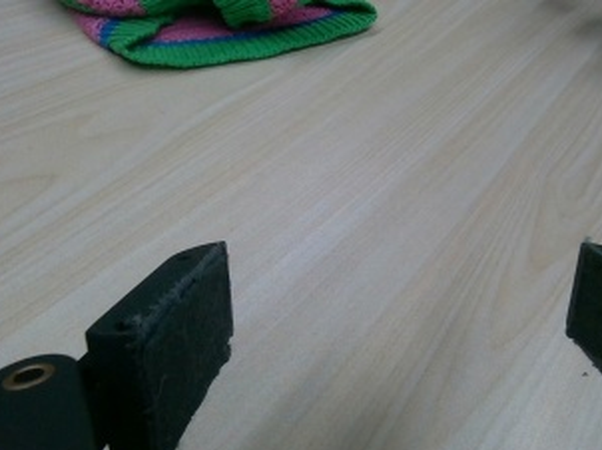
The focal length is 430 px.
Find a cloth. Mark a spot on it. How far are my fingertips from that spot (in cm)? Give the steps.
Where the fingertips would meet: pixel (399, 267), depth ≈ 11.4 cm
Cloth: pixel (176, 34), depth ≈ 22.3 cm
Forward = object depth − fingertip depth = 22.3 − 11.4 = 10.9 cm
Right of the fingertips ≈ -10.7 cm
Down from the fingertips ≈ -11.4 cm
Total distance = √(forward² + right² + down²) = √(10.9² + (-10.7)² + (-11.4)²) = 19.1 cm
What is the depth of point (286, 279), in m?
0.157
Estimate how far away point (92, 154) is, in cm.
17.5
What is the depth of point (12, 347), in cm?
12.8
